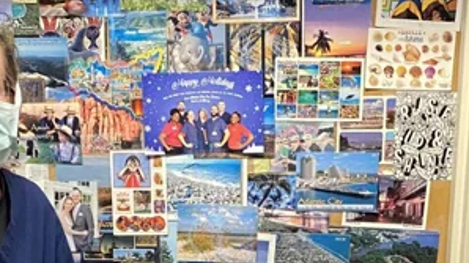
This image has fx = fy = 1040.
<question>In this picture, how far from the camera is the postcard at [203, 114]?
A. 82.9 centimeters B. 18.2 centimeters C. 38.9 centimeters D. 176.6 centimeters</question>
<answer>D</answer>
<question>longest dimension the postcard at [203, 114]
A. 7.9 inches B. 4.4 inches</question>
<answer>A</answer>
